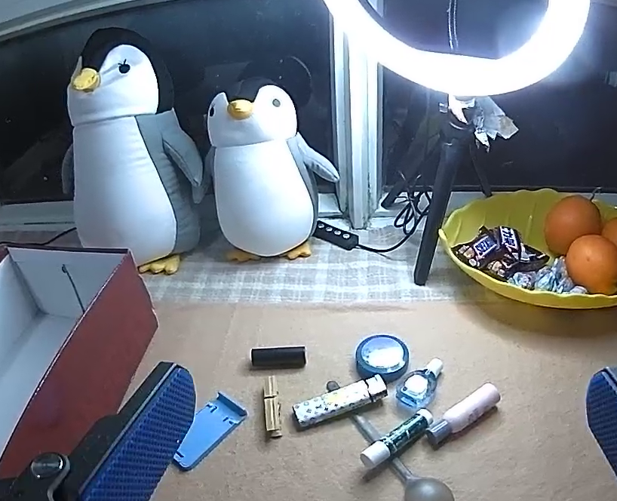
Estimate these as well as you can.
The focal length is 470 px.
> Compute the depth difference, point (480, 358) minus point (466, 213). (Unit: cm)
Approximately -12.5 cm
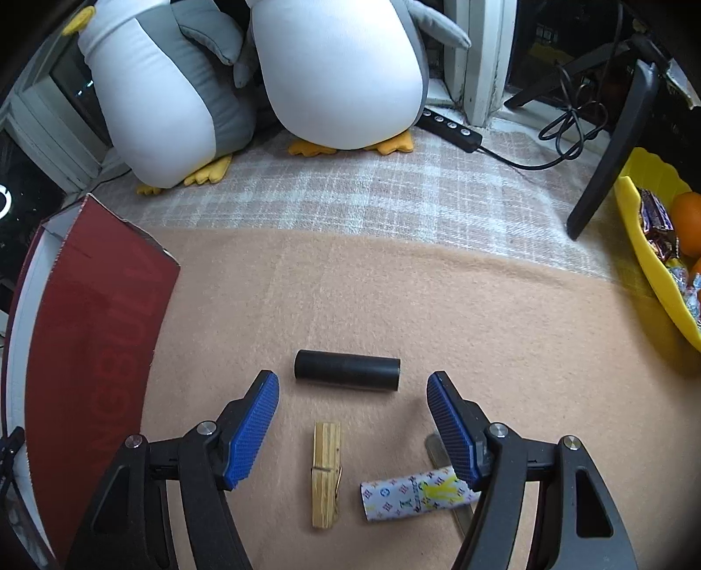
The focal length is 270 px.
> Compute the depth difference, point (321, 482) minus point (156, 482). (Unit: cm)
Approximately 5.6 cm
